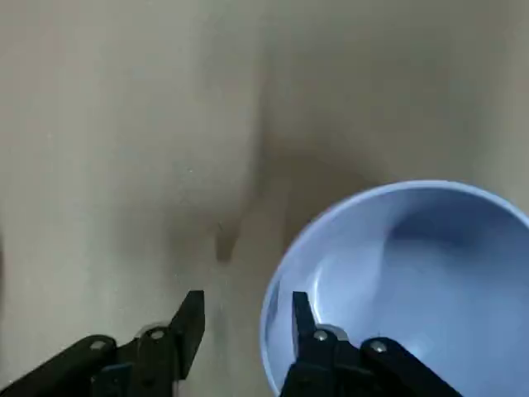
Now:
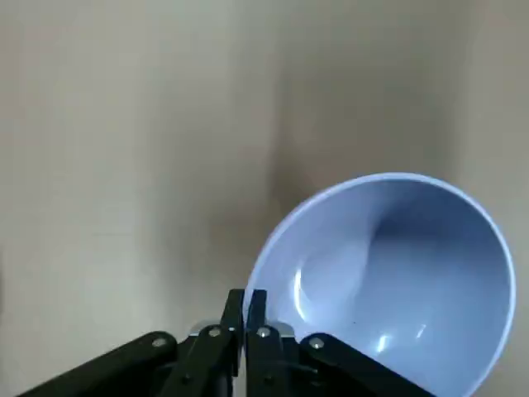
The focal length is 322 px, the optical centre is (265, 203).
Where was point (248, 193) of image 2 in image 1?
[327, 162]
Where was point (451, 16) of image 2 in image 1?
out of view
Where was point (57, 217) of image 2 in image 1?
[75, 185]
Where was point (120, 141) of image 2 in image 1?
[161, 85]
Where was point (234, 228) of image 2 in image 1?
[306, 208]
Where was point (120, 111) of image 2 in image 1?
[162, 44]
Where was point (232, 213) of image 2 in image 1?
[305, 189]
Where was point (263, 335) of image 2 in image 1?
on the gripper
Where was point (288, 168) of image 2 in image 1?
[382, 131]
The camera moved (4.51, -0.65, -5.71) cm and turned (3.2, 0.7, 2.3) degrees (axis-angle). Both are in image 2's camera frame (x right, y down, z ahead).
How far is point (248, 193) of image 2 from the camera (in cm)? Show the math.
Match in image 1: (327, 162)
Lens distortion: small
Without the rotation = (327, 162) rotated by (-3.2, -0.7, -2.3) degrees = (321, 178)
Parallax in x = 321 - 248 = 73 px
Pixels from centre = 321 - 265 = 56 px
Depth = (focal length · move right - pixels from centre · move ahead) / parallax = (322 · 4.51 - 56 · (-5.71)) / 73 = (1452.22 - (-319.76)) / 73 = 1771.98 / 73 = 24.3 cm
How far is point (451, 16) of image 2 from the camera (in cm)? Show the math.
Match in image 1: out of view, so can't triangulate
Depth ≈ 23.3 cm
